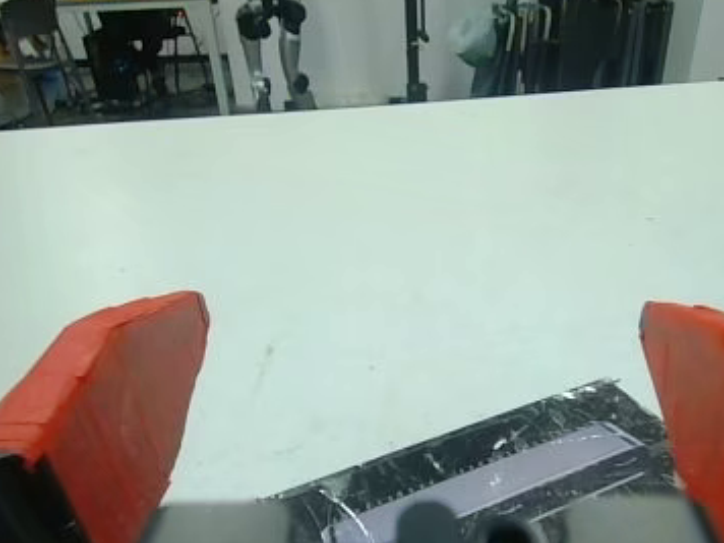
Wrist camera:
Of the point at (299,9) and the point at (192,110), the one farther from the camera is the point at (192,110).
In this image, the depth of the point at (149,80) is roughly 2.4 m.
Between the point at (417,27) and the point at (395,491), the one that lies farther from the camera is the point at (417,27).
Of the two, the point at (352,277) and the point at (664,442), the farther is the point at (352,277).
Measured in 3D, the distance from the point at (417,27) to the point at (352,277) is 1.6 m.
